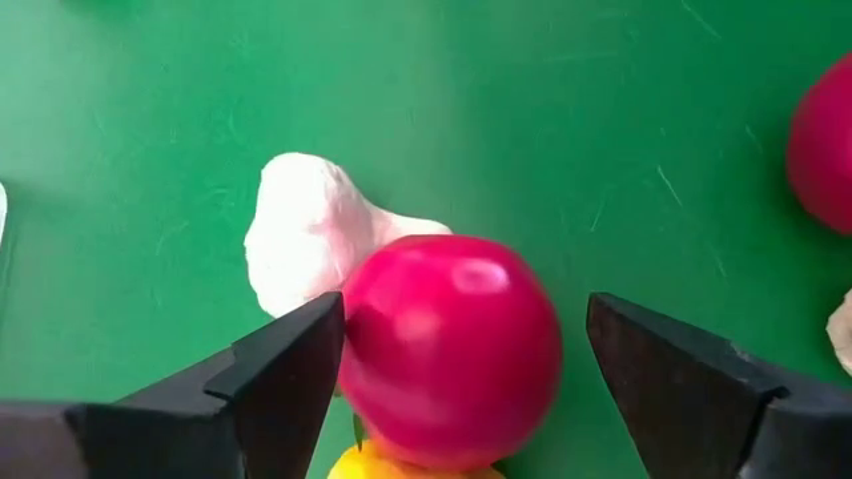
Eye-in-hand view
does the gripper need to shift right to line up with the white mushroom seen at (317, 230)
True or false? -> false
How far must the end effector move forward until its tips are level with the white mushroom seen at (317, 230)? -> approx. 1.4 in
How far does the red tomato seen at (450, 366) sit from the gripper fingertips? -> approx. 0.5 in
